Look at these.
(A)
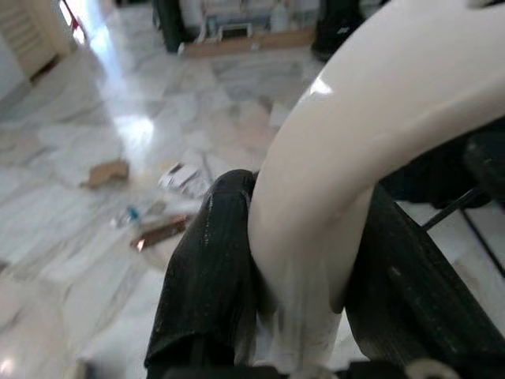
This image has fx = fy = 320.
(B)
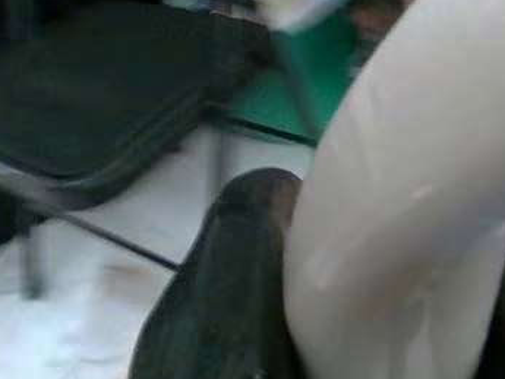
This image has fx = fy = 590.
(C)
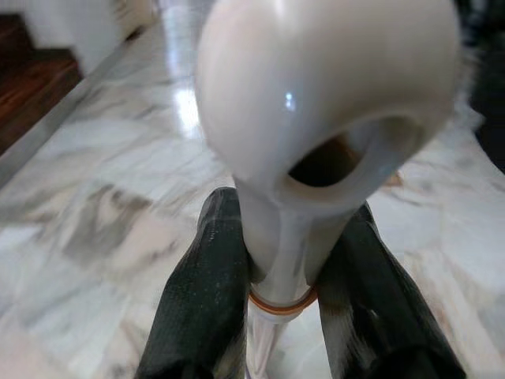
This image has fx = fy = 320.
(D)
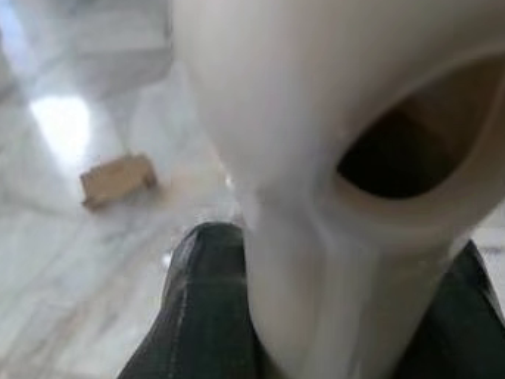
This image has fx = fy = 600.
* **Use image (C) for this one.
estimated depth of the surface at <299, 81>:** 4.5 cm
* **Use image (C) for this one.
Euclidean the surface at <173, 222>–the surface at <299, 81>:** 105.0 cm
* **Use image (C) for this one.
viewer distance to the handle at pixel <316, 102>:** 4.7 cm
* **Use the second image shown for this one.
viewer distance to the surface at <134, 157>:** 73.8 cm
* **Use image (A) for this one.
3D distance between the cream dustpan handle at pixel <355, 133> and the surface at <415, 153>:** 1.3 cm
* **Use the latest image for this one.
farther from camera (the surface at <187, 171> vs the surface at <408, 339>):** the surface at <187, 171>
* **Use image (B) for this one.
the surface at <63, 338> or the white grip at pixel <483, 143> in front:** the white grip at pixel <483, 143>
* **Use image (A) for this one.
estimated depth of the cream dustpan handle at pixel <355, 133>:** 6.3 cm
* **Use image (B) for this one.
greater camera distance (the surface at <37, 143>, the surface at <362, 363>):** the surface at <37, 143>
